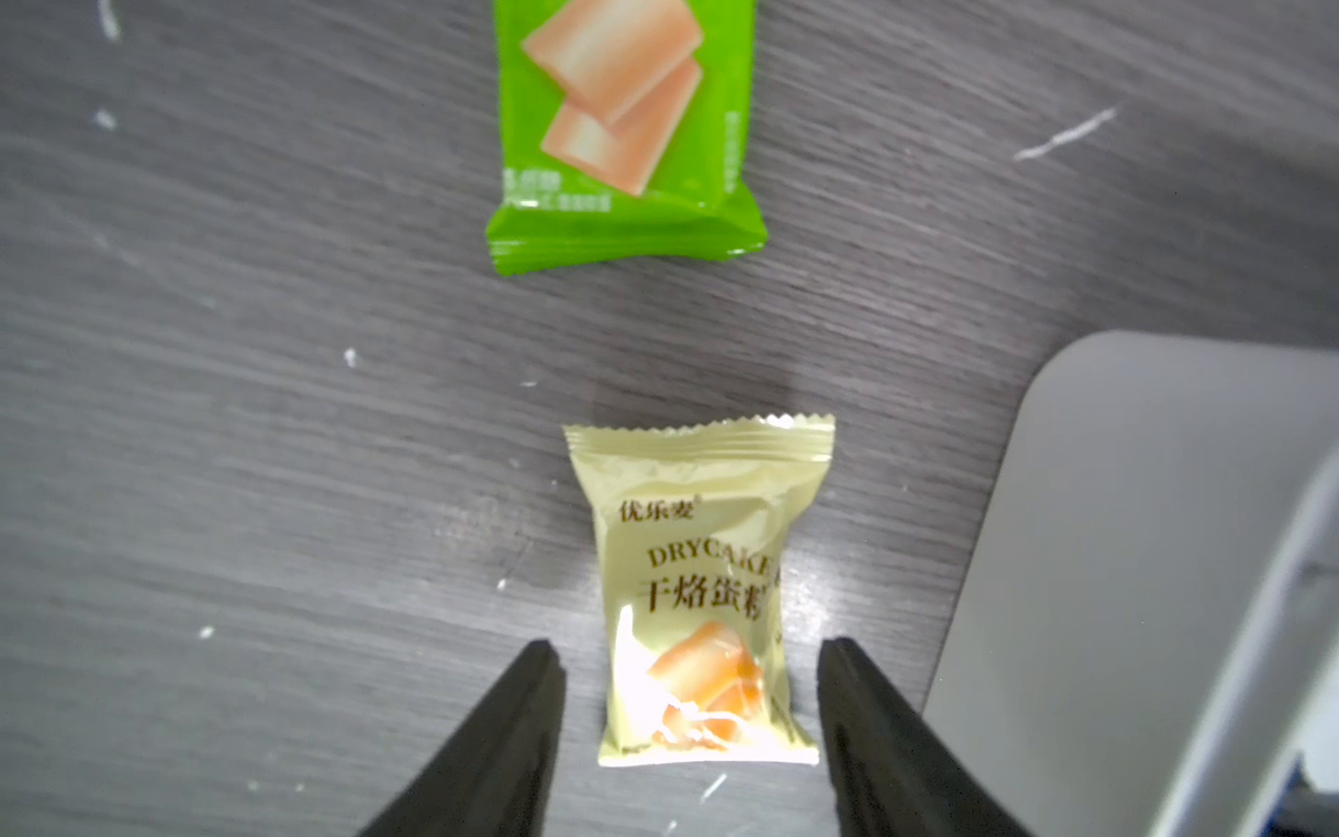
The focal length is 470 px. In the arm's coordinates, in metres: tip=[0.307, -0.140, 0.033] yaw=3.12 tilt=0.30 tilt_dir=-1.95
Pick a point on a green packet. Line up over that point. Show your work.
Green packet: at (623, 131)
Where the gripper would land: (671, 647)
Gap right in the picture ~ -0.007 m
Gap up in the picture ~ 0.097 m
Picture right, in the arm's axes = (cos(yaw), sin(yaw)) = (cos(3.12), sin(3.12)) = (-1.000, 0.022)
Picture up, in the arm's axes = (-sin(yaw), cos(yaw)) = (-0.022, -1.000)
Move = gap right * picture right + gap up * picture up = -0.007 * (-1.000, 0.022) + 0.097 * (-0.022, -1.000) = (0.005, -0.097) m
Goal = tip + move = (0.307, -0.140) + (0.005, -0.097) = (0.312, -0.237) m
Distance to move = sqrt(0.005**2 + (-0.097)**2) = 0.097 m
Lined up to begin with (within 0.02 m)? 0.097 >= 0.02, so no
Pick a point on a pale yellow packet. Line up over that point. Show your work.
Pale yellow packet: at (696, 579)
Where the gripper would land: (671, 647)
Gap right in the picture ~ 0.006 m
Gap up in the picture ~ 0.015 m
Picture right, in the arm's axes = (cos(yaw), sin(yaw)) = (cos(3.12), sin(3.12)) = (-1.000, 0.022)
Picture up, in the arm's axes = (-sin(yaw), cos(yaw)) = (-0.022, -1.000)
Move = gap right * picture right + gap up * picture up = 0.006 * (-1.000, 0.022) + 0.015 * (-0.022, -1.000) = (-0.006, -0.015) m
Goal = tip + move = (0.307, -0.140) + (-0.006, -0.015) = (0.301, -0.155) m
Distance to move = sqrt((-0.006)**2 + (-0.015)**2) = 0.016 m
Lined up to begin with (within 0.02 m)? 0.016 < 0.02, so yes
